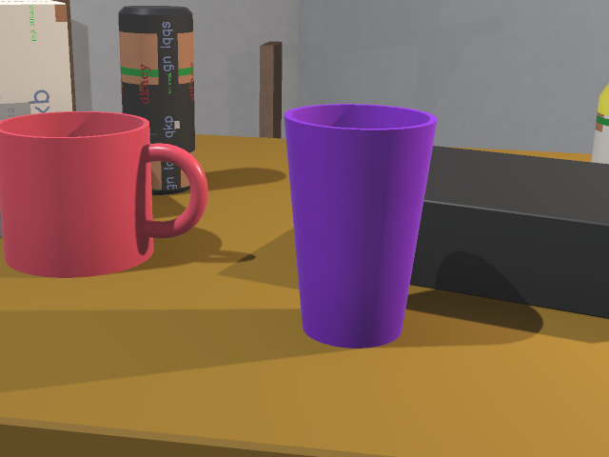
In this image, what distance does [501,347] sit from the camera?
15.50 inches

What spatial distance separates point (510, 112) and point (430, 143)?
123.15 inches

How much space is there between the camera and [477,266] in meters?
0.450

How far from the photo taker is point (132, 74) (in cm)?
61.3

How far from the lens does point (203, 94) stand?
388.6 centimetres

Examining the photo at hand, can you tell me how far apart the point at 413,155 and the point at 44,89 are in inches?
10.39

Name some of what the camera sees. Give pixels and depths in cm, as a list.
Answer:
- cup [356,216]: 36.5 cm

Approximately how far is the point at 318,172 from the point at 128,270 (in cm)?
16.4

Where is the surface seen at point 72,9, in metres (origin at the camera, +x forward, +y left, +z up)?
(3.371, 0.906, 0.854)

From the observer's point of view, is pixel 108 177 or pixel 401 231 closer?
pixel 401 231

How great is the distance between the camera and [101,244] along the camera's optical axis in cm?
47.0

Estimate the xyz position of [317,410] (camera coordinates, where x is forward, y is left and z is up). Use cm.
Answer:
(33.5, -0.5, -7.1)

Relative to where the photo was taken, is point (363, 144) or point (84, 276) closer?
point (363, 144)

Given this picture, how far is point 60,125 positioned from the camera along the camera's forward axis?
0.523 metres

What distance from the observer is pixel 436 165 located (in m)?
0.533

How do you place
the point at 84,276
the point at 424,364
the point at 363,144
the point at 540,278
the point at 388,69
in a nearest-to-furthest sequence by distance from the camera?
1. the point at 363,144
2. the point at 424,364
3. the point at 540,278
4. the point at 84,276
5. the point at 388,69

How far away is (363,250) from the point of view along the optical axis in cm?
37.1

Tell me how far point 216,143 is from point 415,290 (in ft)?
1.343
